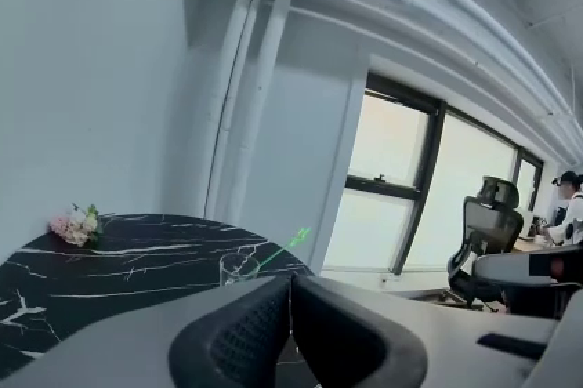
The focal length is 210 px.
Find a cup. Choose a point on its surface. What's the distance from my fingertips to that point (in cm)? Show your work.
Where the fingertips would meet: at (303, 270), depth: about 11.0 cm
Cup: at (236, 267), depth: about 42.4 cm
Ahead = object depth - fingertip depth = 42.4 - 11.0 = 31.4 cm
Right of the fingertips: about -12.2 cm
Down from the fingertips: about 14.7 cm
Straight-line distance = sqrt(ahead^2 + right^2 + down^2) = sqrt(31.4^2 + (-12.2)^2 + 14.7^2) = 36.8 cm
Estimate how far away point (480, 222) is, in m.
1.25
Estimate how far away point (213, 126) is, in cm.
101.5
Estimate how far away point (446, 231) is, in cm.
201.2
